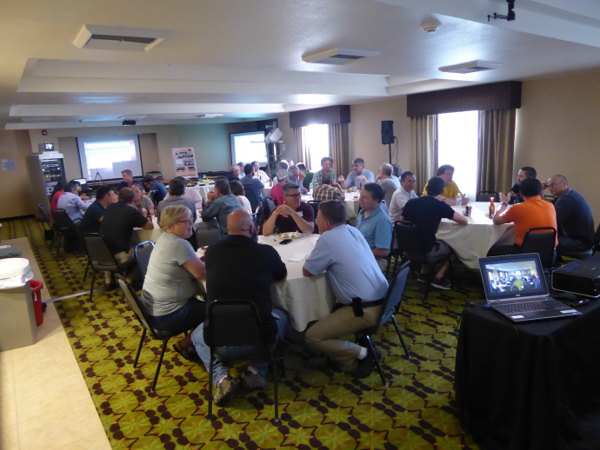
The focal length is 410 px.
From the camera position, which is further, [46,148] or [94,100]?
[46,148]

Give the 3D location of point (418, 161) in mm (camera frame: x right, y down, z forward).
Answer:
(2530, -1362, 8812)

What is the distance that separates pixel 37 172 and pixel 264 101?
273 inches

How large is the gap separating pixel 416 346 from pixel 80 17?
3.34 metres

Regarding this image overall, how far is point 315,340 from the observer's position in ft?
9.64

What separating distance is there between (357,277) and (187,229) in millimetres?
1281

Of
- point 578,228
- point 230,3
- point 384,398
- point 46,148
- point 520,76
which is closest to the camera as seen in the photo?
point 230,3

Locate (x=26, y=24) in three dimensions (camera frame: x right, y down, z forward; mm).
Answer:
(-1646, -1206, 2488)

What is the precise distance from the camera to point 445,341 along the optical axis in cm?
350

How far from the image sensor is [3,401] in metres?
3.05

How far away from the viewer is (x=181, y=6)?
7.61 ft

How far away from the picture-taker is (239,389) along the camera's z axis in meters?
2.89

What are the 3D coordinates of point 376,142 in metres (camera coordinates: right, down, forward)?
(1.85, -1.97, 9.92)

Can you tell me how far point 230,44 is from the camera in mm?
3330

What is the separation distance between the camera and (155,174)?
13672 millimetres

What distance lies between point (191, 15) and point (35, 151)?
38.2ft

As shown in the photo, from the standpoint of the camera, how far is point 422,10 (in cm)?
260

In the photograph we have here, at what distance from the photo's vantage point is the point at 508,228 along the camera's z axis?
14.5 ft

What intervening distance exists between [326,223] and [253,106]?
8.59m

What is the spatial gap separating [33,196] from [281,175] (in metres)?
7.89

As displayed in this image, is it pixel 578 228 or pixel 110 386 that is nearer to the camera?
pixel 110 386

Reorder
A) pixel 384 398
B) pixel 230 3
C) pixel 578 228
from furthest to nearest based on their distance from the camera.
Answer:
pixel 578 228, pixel 384 398, pixel 230 3

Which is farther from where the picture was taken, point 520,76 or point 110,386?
point 520,76
